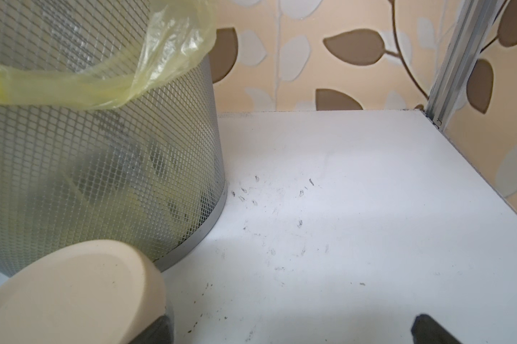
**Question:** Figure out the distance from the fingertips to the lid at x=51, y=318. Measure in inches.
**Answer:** 5 in.

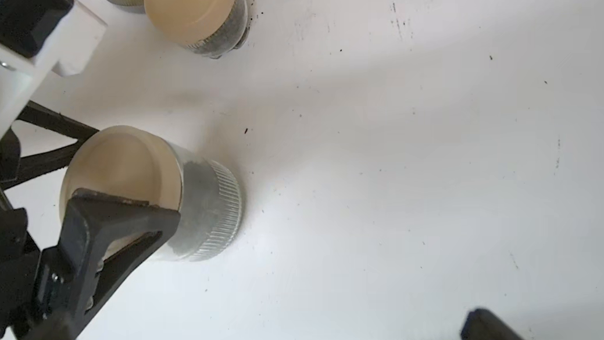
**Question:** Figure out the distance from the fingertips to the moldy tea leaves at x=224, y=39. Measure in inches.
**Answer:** 12 in.

